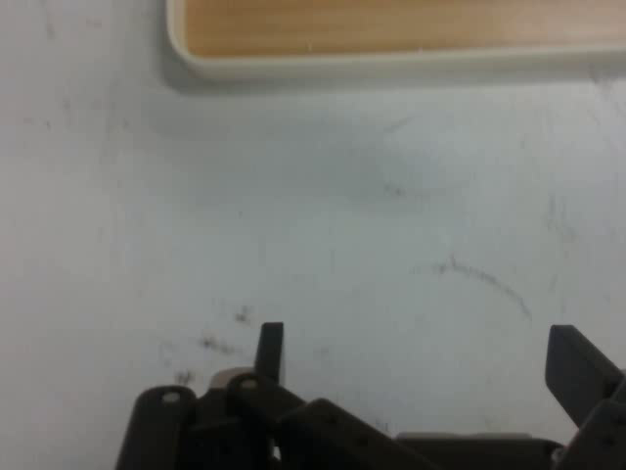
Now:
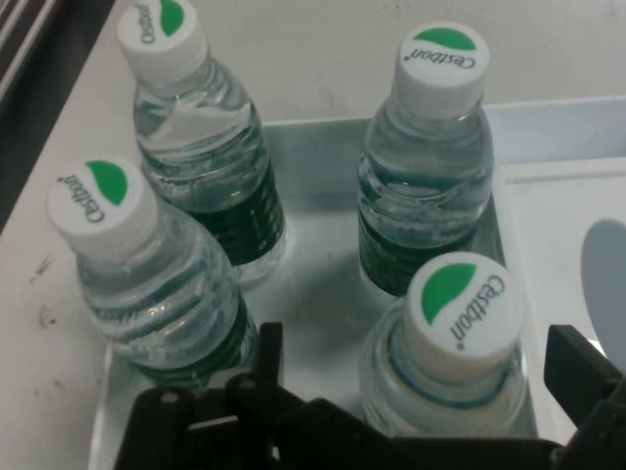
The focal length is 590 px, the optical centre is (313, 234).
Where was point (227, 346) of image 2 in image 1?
out of view
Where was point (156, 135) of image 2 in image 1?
out of view
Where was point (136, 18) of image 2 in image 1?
out of view
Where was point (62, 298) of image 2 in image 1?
out of view
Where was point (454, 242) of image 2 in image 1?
out of view
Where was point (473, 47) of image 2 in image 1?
out of view
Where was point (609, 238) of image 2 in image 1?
out of view
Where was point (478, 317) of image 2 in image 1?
out of view
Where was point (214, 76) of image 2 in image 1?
out of view
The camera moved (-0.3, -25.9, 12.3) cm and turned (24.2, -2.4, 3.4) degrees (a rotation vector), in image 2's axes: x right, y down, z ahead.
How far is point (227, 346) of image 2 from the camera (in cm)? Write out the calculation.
Match in image 1: out of view, so can't triangulate
Depth by eye ≈ 26.5 cm
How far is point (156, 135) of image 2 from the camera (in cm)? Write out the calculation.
Match in image 1: out of view, so can't triangulate
Depth by eye ≈ 25.4 cm
